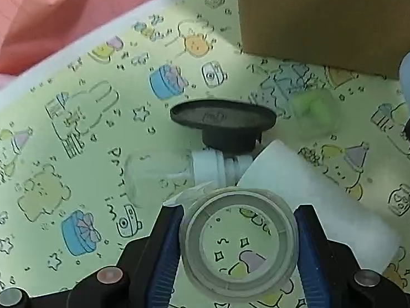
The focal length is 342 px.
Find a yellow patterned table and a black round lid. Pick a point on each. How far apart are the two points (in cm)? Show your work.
Yellow patterned table: at (21, 180), depth ≈ 22.8 cm
Black round lid: at (224, 119), depth ≈ 21.7 cm
Offset in the image plane ≈ 16.7 cm
Depth offset = 22.8 − 21.7 = 1.1 cm
Straight-line distance = √(offset in the image plane² + depth offset²) = √(16.7² + 1.1²) = 16.7 cm
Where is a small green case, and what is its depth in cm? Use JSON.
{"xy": [313, 110], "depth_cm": 24.0}
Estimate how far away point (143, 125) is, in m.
0.246
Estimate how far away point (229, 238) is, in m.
0.206
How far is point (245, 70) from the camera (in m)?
0.264
